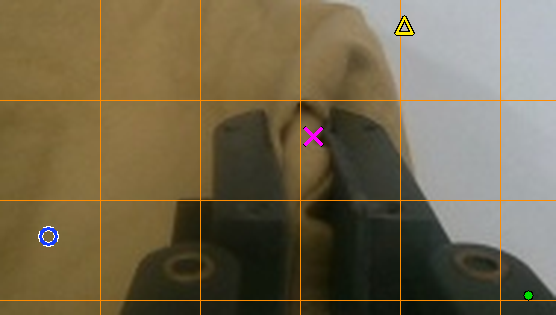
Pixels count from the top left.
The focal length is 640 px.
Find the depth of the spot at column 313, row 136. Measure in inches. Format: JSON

{"result_in": 3.9}

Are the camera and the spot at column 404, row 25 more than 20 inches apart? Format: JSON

{"result": false}

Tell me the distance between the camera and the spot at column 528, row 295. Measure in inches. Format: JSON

{"result_in": 2.6}

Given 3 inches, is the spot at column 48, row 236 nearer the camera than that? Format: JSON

{"result": false}

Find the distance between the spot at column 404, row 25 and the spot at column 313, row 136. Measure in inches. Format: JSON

{"result_in": 4.1}

